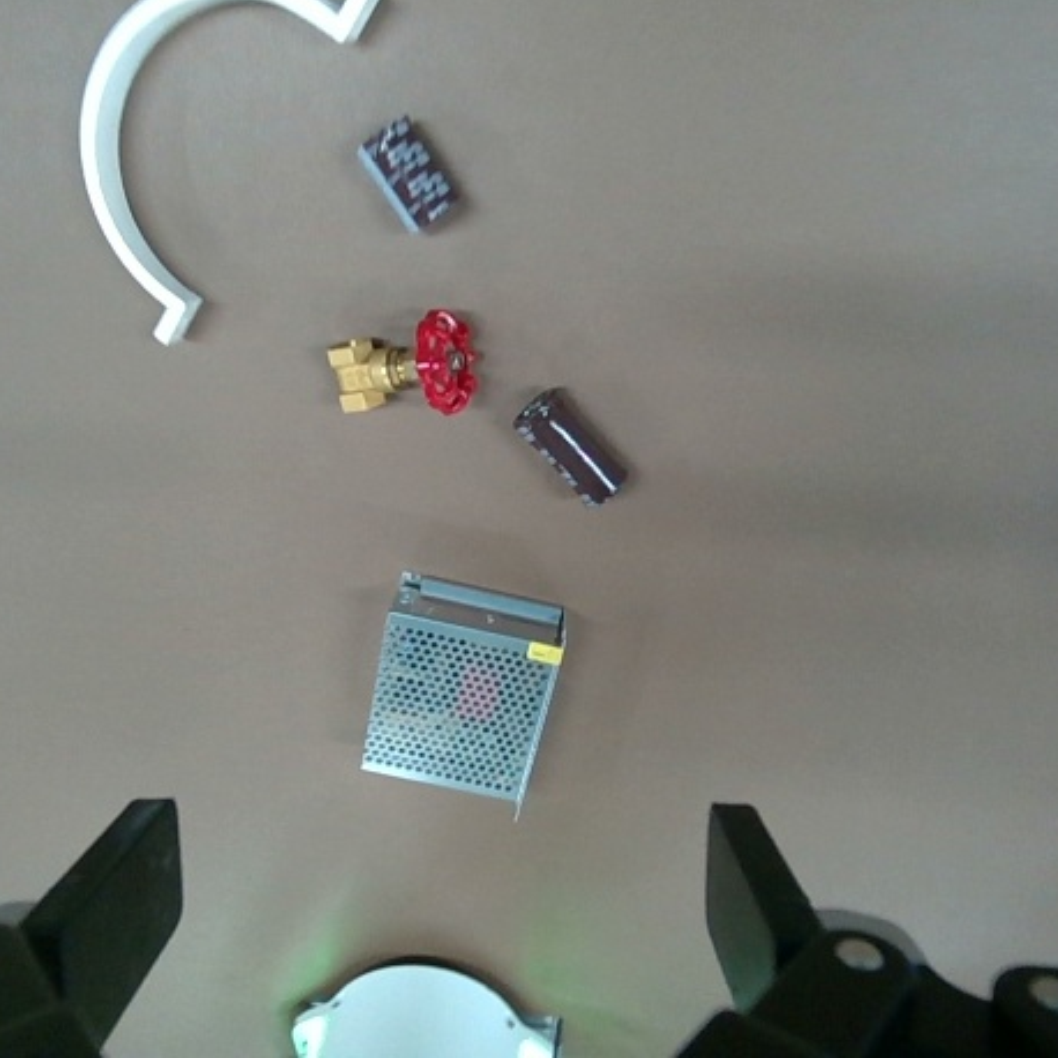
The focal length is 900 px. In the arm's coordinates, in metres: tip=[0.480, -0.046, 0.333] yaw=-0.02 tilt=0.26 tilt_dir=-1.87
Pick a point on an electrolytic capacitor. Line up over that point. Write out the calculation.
Electrolytic capacitor: pixel (574, 446)
Where the gripper would land: (522, 428)
Error right in the image ≈ 0.026 m
Error up in the image ≈ -0.009 m
Image right, in the arm's axes = (cos(yaw), sin(yaw)) = (cos(-0.02), sin(-0.02)) = (1.000, -0.020)
Image up, in the arm's axes = (-sin(yaw), cos(yaw)) = (0.020, 1.000)
Move = error right * image right + error up * image up = 0.026 * (1.000, -0.020) + (-0.009) * (0.020, 1.000) = (0.026, -0.010) m
Target = tip + move = (0.480, -0.046) + (0.026, -0.010) = (0.506, -0.056) m
Distance to move = sqrt(0.026^2 + (-0.010)^2) = 0.028 m
Lined up already (within 0.02 m)? 0.028 >= 0.02, so no
